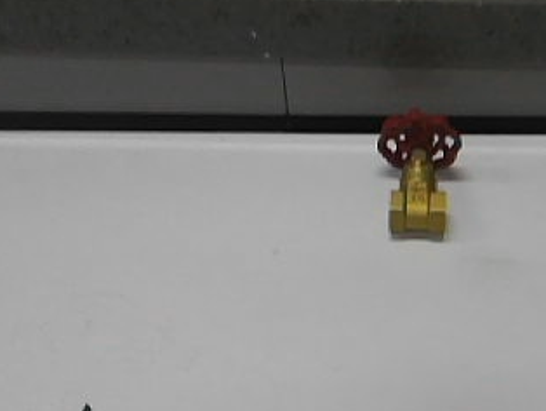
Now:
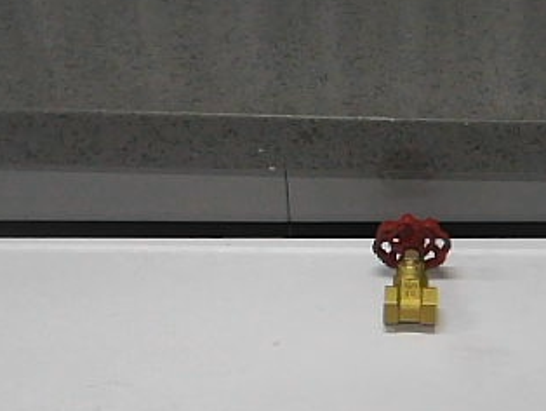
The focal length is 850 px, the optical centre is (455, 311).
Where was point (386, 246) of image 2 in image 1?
[392, 144]
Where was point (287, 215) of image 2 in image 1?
[285, 107]
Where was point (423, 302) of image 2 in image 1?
[431, 207]
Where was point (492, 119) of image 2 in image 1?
[509, 1]
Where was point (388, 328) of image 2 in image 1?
[394, 236]
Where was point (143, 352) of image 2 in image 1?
[134, 259]
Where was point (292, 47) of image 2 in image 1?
out of view
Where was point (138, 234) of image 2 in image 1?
[125, 126]
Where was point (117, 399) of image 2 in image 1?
[108, 311]
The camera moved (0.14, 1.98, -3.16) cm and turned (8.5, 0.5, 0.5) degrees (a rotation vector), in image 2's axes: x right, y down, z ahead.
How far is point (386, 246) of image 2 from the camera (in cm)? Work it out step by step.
In image 1: (392, 144)
Lens distortion: small
With the camera's turn undone = (392, 144) rotated by (-8.5, -0.5, -0.5) degrees = (385, 273)
Shift in y = 273 - 246 = 27 px
Pixels from centre = 273 - 311 = -38 px
Depth = (focal length · move down - pixels from centre · move ahead) / shift = (850 · 1.98 - (-38) · (-3.16)) / 27 = (1683 - 120.08) / 27 = 1562.92 / 27 = 57.9 cm
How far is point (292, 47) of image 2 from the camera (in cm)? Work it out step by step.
In image 1: out of view, so can't triangulate
Depth by eye ≈ 63.4 cm
